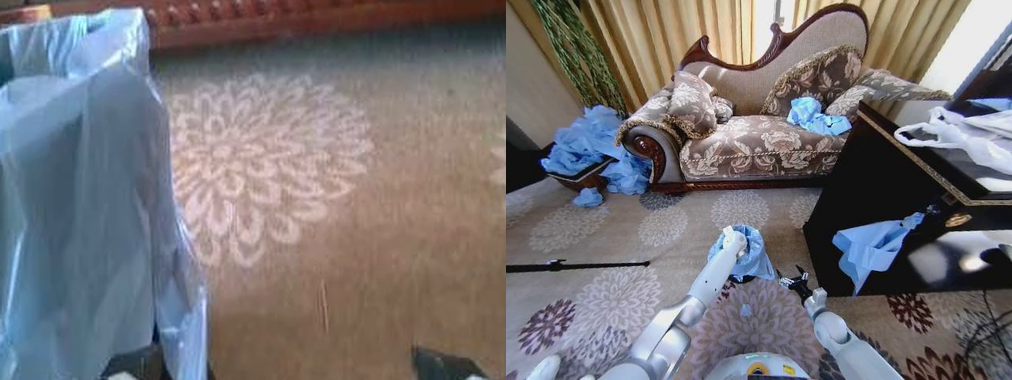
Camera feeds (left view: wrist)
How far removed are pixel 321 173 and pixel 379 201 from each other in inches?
3.73

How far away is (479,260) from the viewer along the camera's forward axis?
0.537 metres

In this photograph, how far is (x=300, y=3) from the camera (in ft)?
2.719

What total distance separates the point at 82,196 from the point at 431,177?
49.5 cm

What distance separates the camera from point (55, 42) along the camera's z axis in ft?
1.358

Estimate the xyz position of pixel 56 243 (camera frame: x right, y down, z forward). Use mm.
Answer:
(-100, 20, 266)

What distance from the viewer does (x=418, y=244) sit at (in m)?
0.573

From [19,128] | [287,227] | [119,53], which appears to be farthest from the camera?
[287,227]

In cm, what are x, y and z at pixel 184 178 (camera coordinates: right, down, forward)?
(-10.0, -1.2, 76.9)

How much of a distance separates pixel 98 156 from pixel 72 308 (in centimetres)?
6.2

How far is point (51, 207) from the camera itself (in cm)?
26.2

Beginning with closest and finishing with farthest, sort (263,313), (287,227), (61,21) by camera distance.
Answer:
(61,21), (263,313), (287,227)

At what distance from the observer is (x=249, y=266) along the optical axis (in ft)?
1.971

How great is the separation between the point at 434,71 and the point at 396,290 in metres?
0.423

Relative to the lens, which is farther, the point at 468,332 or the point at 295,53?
the point at 295,53

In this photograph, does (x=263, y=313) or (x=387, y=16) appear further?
(x=387, y=16)

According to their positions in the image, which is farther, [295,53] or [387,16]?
[295,53]

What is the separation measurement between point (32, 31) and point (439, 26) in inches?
30.73

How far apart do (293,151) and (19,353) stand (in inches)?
20.94

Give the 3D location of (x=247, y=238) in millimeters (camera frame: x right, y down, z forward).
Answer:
(-7, 44, 637)

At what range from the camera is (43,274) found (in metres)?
0.265

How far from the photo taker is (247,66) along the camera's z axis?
1007mm

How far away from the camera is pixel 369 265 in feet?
1.848
